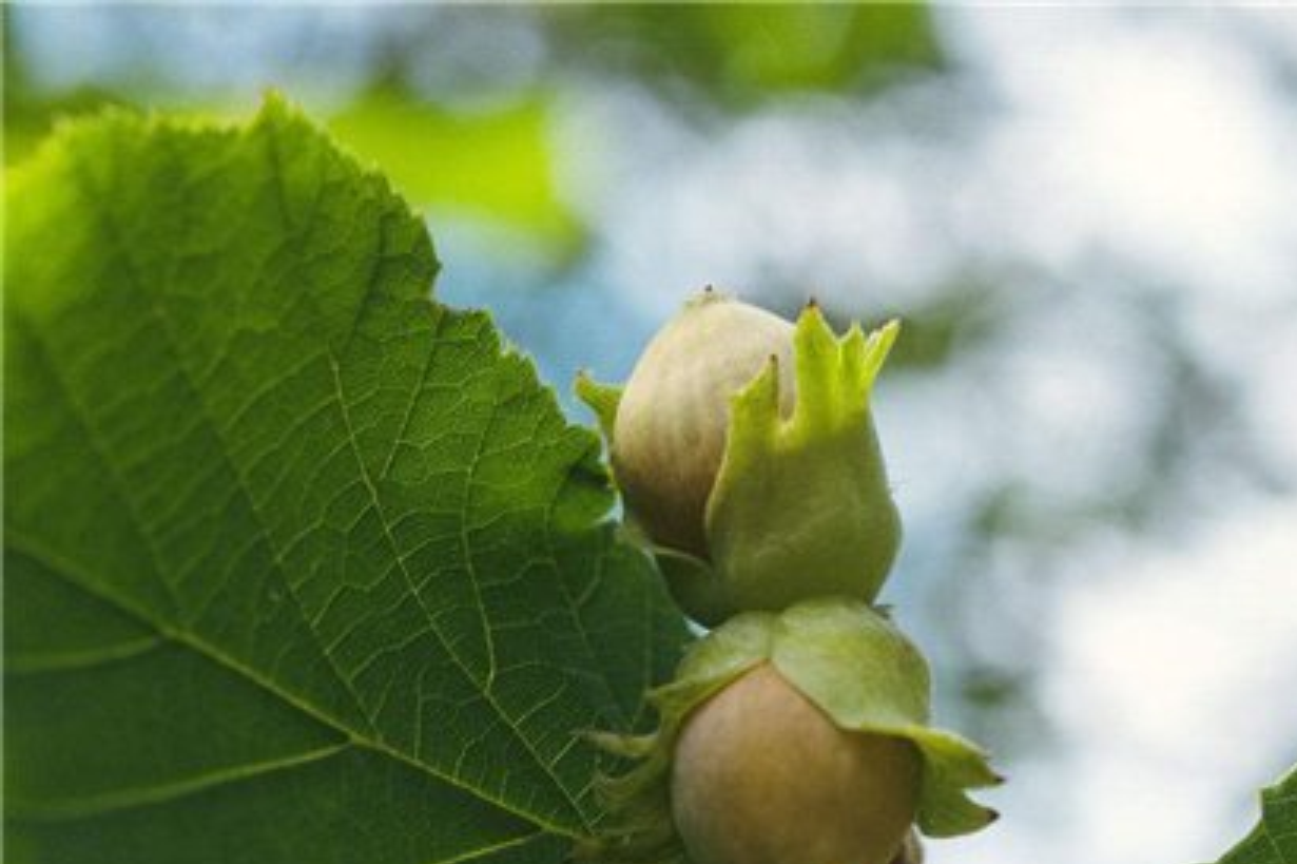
1. Distance of the leafy husk around nut seen at (827, 682) from the lens?
Around 0.217 meters.
2. how far away is the green hazelnut seen at (786, 770) from the camera in this shot
Around 0.216 meters.
